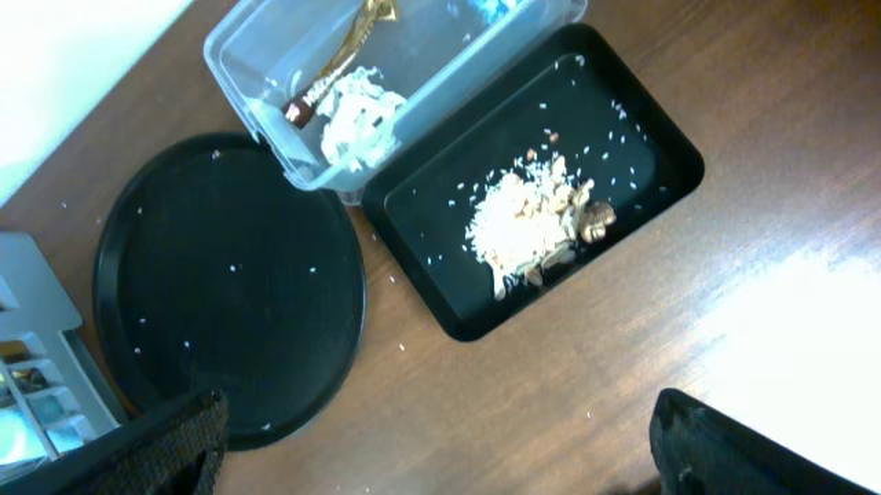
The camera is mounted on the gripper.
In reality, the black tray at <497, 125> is 8 inches wide.
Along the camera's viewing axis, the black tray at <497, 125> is 18 inches out.
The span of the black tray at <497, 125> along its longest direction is 11 inches.
